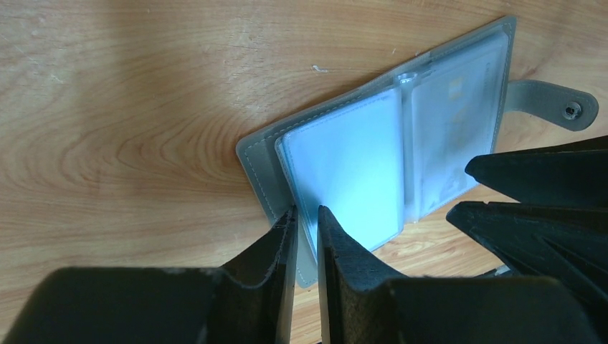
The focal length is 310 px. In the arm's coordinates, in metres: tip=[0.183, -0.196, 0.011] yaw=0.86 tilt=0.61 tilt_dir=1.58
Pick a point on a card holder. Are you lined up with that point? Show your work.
Card holder: pixel (352, 165)
Where the gripper would land, going straight down: (299, 203)
Offset right in the picture ~ 0.022 m
Offset up in the picture ~ 0.022 m
Picture right, in the arm's axes = (cos(yaw), sin(yaw)) = (cos(0.86), sin(0.86)) = (0.652, 0.758)
Picture up, in the arm's axes = (-sin(yaw), cos(yaw)) = (-0.758, 0.652)
Move = offset right * picture right + offset up * picture up = 0.022 * (0.652, 0.758) + 0.022 * (-0.758, 0.652) = (-0.002, 0.031) m
New position = tip + move = (0.183, -0.196) + (-0.002, 0.031) = (0.181, -0.165) m
Length of the move = sqrt((-0.002)**2 + 0.031**2) = 0.031 m
Lined up (within 0.02 m)? 0.031 >= 0.02, so no
